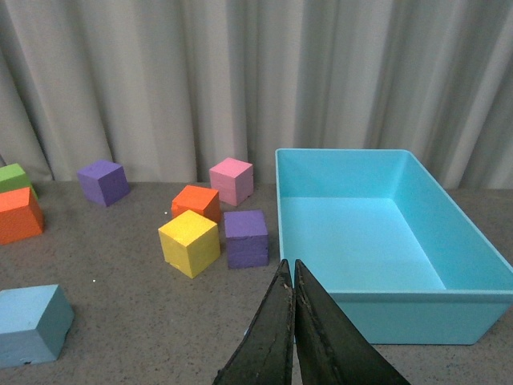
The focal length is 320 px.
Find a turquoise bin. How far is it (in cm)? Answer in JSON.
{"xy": [412, 272], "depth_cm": 45.3}
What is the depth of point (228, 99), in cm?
58.6
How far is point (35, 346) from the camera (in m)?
0.329
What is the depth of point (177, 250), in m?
0.432
